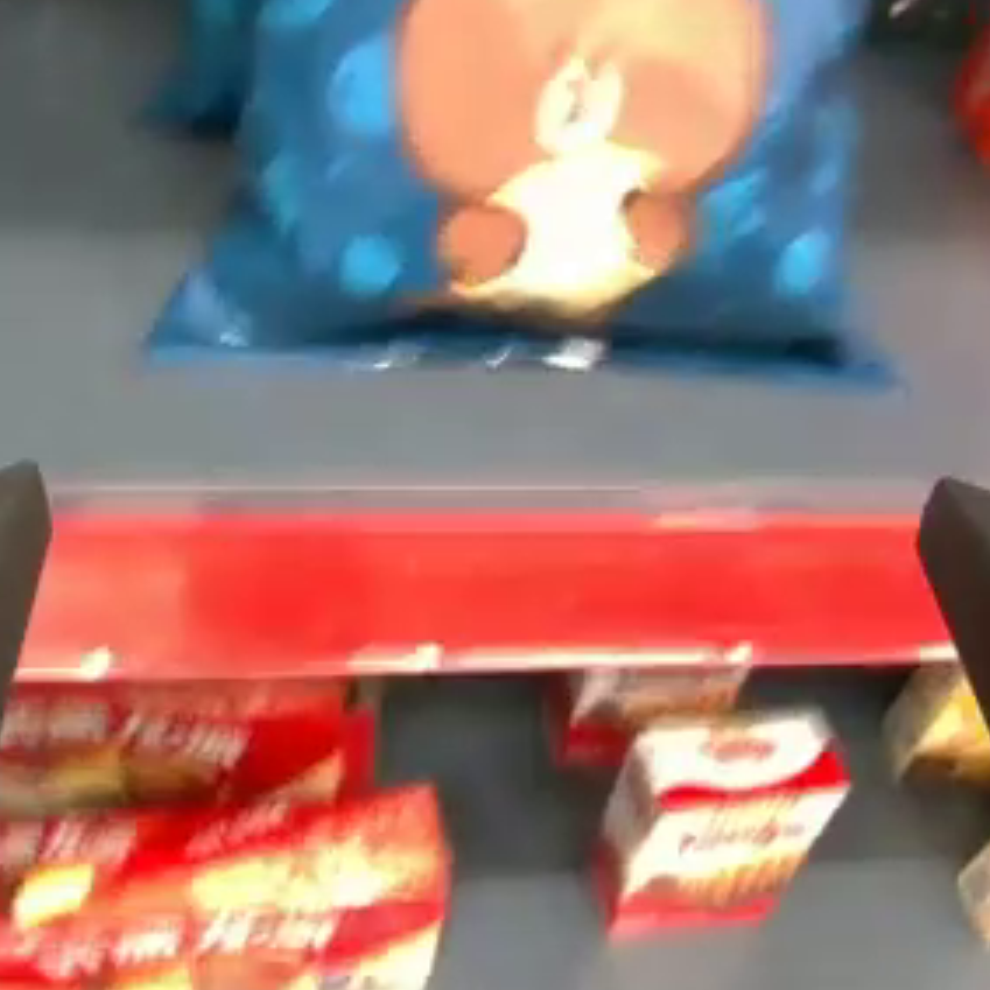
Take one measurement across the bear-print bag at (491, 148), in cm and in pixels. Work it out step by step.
Physical size ≈ 15.0 cm
Opposite edges: (243, 148), (851, 148)
Size in the image = 851 - 243 = 608 px
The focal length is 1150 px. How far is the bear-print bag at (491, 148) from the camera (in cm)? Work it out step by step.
Distance from the camera = focal length · physical size / size in the image = 1150 · 15.0 / 608 = 28.4 cm
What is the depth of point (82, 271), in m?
0.336
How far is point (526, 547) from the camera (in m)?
0.280
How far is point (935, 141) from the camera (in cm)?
43.8
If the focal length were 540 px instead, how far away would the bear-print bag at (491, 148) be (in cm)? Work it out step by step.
Distance from the camera = focal length · physical size / size in the image = 540 · 15.0 / 608 = 13.3 cm
